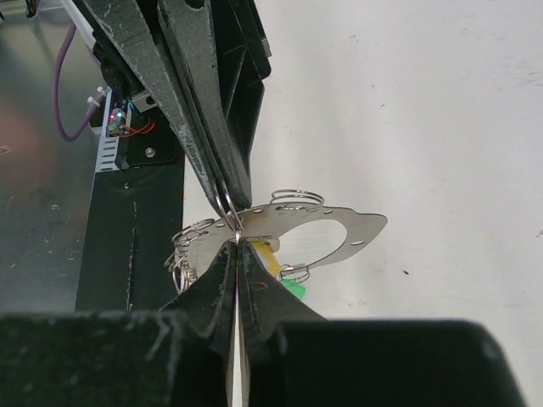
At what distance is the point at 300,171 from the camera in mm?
472

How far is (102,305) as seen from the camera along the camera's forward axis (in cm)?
40.9

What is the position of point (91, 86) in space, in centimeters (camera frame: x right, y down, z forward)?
(-28.2, -18.3, 55.0)

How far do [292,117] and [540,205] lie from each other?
0.310m

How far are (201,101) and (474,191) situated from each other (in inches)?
16.22

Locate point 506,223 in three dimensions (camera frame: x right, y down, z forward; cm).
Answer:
(26.4, 2.3, 43.5)

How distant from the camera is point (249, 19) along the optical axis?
0.177m

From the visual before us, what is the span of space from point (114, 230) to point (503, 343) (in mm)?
448

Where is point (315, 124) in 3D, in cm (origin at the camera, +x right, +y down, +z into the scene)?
(5.8, -10.7, 50.2)

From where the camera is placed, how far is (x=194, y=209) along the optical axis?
0.455m

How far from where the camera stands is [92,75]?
1.834 ft

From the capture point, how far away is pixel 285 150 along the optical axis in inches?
19.16

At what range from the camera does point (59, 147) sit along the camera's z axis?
505mm

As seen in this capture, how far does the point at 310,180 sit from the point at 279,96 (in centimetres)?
14.1

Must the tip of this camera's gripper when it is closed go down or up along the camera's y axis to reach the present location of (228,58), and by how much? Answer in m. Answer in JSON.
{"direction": "up", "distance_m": 0.088}

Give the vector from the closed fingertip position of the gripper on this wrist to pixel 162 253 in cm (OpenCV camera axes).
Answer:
(-11.8, 4.1, 28.5)

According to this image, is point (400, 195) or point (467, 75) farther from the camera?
point (467, 75)

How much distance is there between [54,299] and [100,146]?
216 mm

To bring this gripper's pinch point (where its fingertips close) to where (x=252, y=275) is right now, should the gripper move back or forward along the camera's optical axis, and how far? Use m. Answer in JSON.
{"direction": "back", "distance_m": 0.045}

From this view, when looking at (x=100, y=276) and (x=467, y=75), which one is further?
(x=467, y=75)

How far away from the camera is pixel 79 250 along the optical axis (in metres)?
0.438

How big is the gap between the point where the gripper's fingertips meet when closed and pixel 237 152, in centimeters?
4.2

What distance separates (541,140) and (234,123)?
1.531 feet

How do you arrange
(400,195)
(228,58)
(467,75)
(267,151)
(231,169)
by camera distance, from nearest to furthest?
(231,169) < (228,58) < (400,195) < (267,151) < (467,75)

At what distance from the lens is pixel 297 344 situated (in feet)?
0.104

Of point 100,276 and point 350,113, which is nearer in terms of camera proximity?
point 100,276

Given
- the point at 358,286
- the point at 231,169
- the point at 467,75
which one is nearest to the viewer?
the point at 231,169
